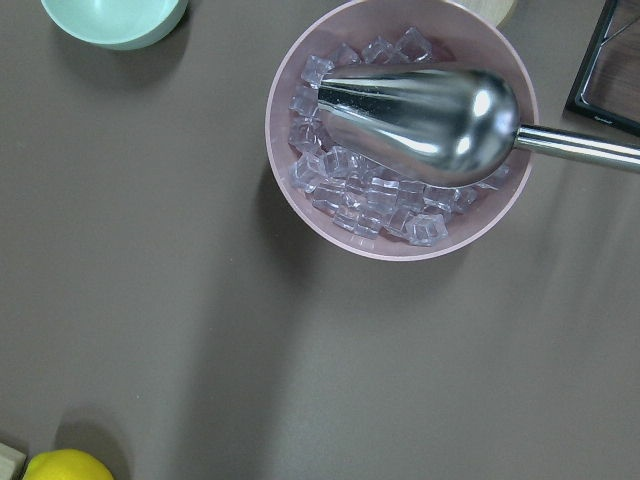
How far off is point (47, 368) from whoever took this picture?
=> Maybe 43.9 centimetres.
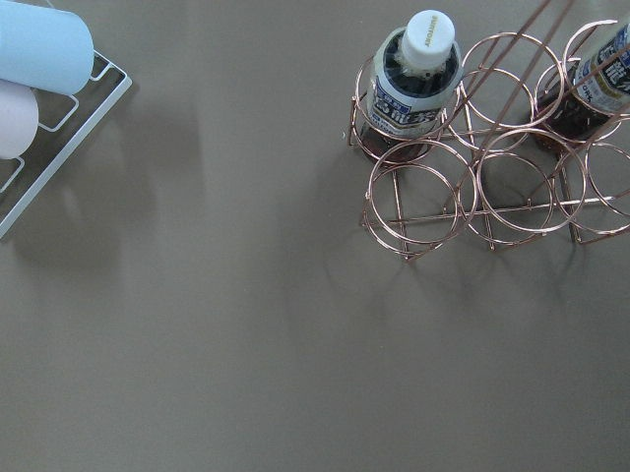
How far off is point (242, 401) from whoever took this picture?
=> Maybe 44.7 centimetres.
